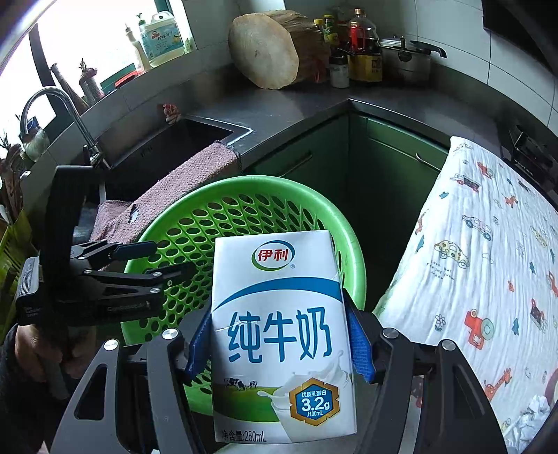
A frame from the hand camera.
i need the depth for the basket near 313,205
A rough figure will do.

about 232 millimetres

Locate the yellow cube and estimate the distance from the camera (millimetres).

no yellow cube in this image

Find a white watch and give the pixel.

white watch not found

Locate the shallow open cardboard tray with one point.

no shallow open cardboard tray in this image

